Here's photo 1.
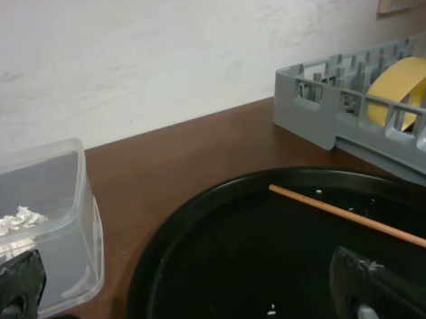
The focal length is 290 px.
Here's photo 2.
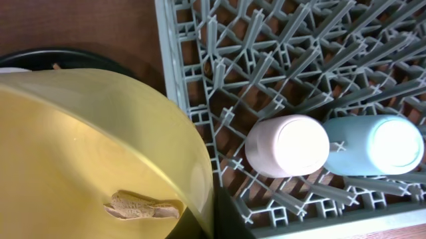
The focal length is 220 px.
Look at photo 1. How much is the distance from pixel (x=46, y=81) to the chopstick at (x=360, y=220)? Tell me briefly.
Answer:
Looks like 54.0 centimeters.
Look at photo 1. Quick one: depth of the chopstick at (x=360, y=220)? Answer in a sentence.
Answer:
I'd say 34.2 centimeters.
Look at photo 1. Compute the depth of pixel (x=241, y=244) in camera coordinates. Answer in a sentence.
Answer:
Its depth is about 33.0 centimeters.
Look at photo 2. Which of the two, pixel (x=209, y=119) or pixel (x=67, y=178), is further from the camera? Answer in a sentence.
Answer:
Pixel (x=209, y=119) sits farther back.
